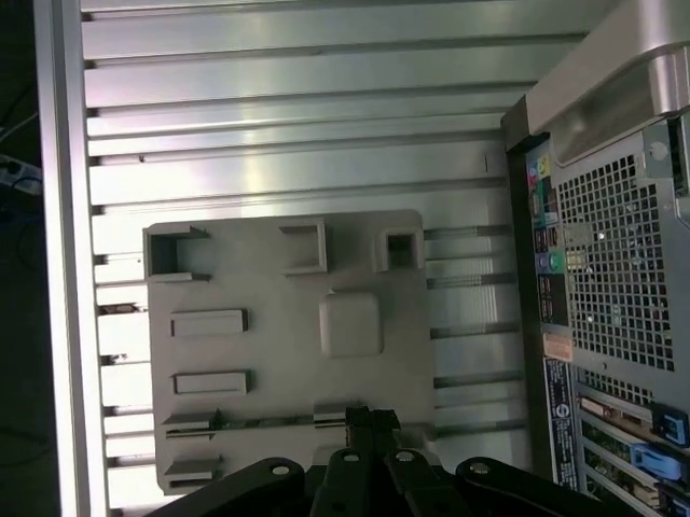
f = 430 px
**Question:** Tell me the distance from the viewpoint to point [465, 245]. Use inches. Roughly is fine.
**Answer:** Approximately 14 in

**Question:** camera-to-stick seen at [260, 423] minus camera-to-point [645, 256], in inches? Roughly is fine.
**Answer:** Approximately 4 in

**Question:** Can you measure the stick seen at [260, 423] to point [645, 256], in inches? Roughly is fine.
**Answer:** Approximately 11 in

**Question:** Does point [225, 221] appear closer to the camera than point [638, 352] in this picture? Return a boolean.
**Answer:** False

**Question:** In this picture, how far from the camera is point [210, 405], in inches? Roughly is fine.
**Answer:** Approximately 13 in

**Question:** In this picture, how far from the camera is point [574, 344], in inches? Roughly is fine.
**Answer:** Approximately 11 in

